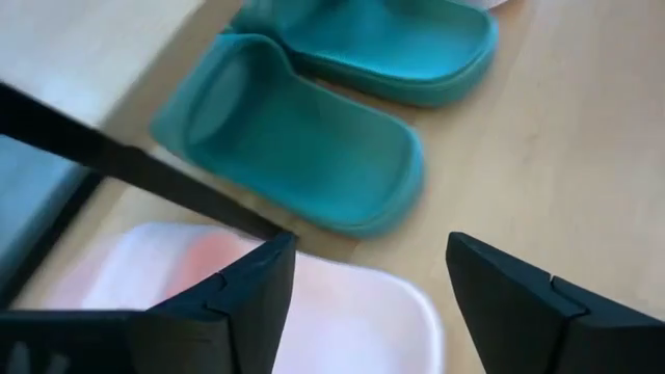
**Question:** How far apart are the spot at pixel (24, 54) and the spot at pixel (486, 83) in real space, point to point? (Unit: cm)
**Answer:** 25.0cm

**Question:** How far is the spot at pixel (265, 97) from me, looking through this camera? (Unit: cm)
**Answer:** 25.7cm

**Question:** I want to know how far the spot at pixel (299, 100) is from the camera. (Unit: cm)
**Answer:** 24.4cm

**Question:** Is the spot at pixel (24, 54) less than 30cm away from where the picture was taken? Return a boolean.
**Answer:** True

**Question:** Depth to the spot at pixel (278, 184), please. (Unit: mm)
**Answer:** 220mm

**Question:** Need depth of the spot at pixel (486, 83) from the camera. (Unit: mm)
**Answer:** 235mm

